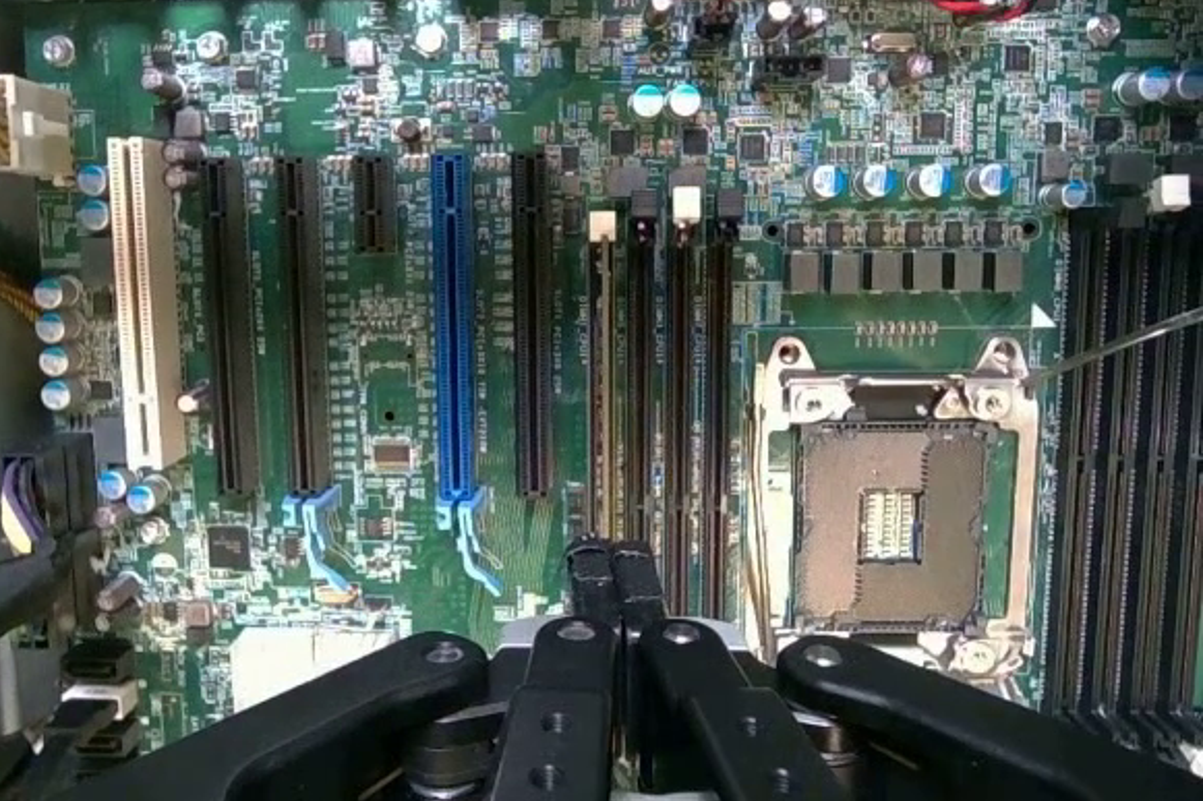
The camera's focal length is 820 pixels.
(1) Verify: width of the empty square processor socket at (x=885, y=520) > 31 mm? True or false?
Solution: true
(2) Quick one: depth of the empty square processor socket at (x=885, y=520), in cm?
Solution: Estimated at 21.8 cm.
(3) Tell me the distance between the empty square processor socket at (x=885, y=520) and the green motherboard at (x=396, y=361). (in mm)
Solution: Around 138 mm, point to point.
